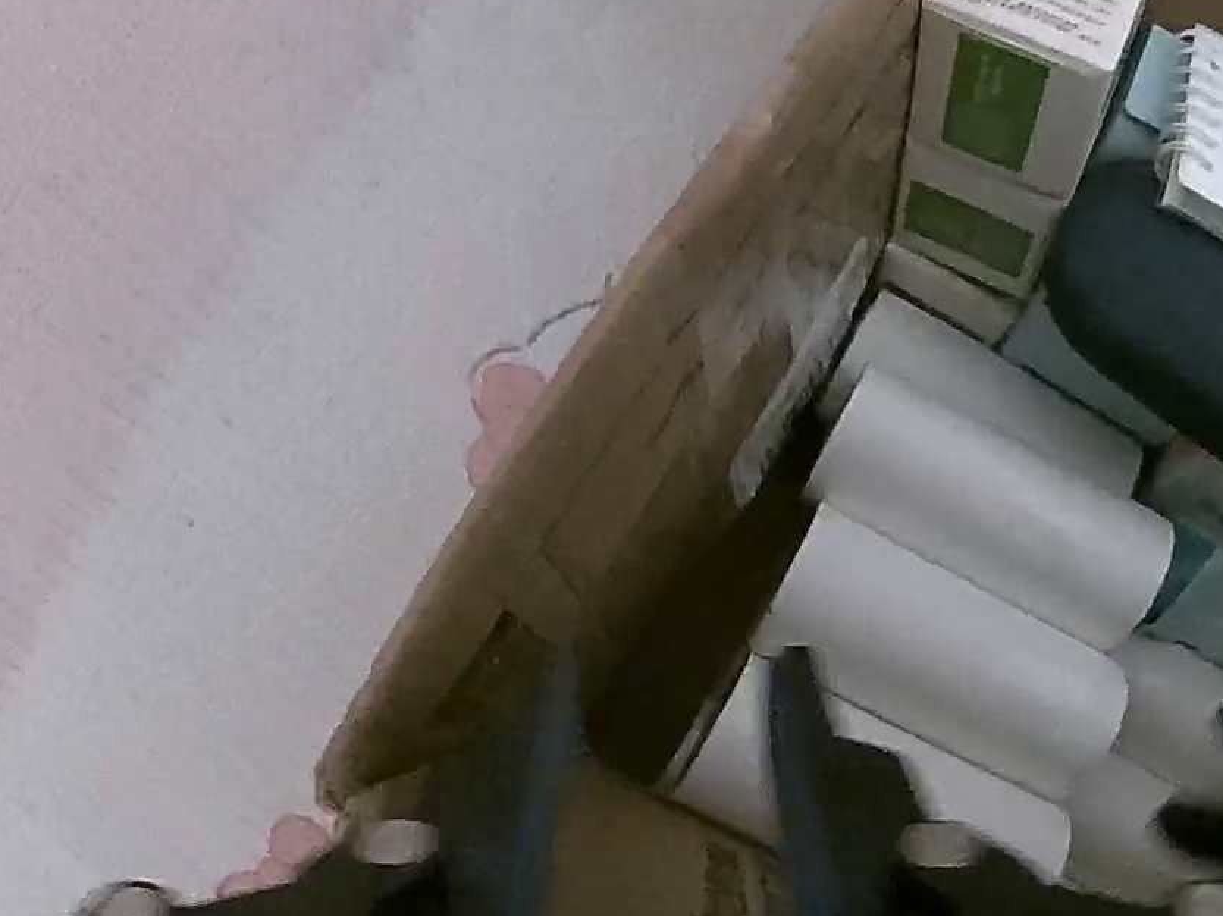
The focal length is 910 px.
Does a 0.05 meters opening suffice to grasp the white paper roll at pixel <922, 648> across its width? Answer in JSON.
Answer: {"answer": true}
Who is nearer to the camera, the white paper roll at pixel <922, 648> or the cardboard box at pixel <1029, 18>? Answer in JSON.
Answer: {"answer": "cardboard box"}
